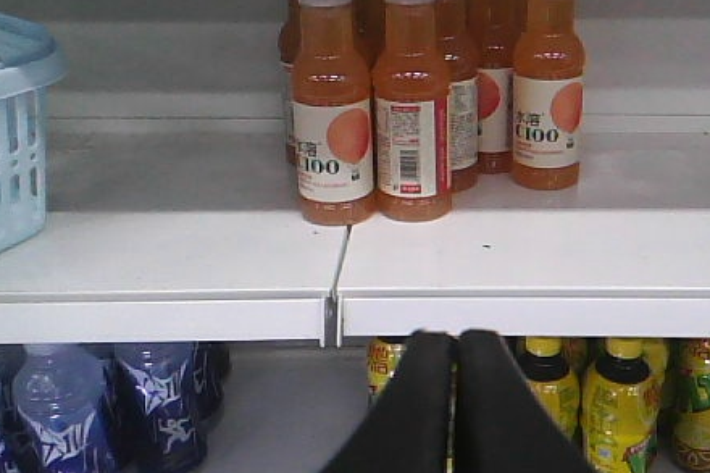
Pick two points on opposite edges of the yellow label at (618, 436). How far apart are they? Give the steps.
True span ≈ 5.5 cm
Edges: (584, 433), (648, 440)
Apparent span = √((648 − 584)² + (440 − 433)²) = 64 px
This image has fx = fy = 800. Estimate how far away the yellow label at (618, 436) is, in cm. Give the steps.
Distance from the camera = focal length × true span / apparent span = 800 × 5.5 / 64 = 68.8 cm
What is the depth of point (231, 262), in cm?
60.5
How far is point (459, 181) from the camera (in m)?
0.72
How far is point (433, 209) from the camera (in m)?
0.67
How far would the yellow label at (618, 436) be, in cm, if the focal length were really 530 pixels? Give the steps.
Distance from the camera = focal length × true span / apparent span = 530 × 5.5 / 64 = 45.5 cm
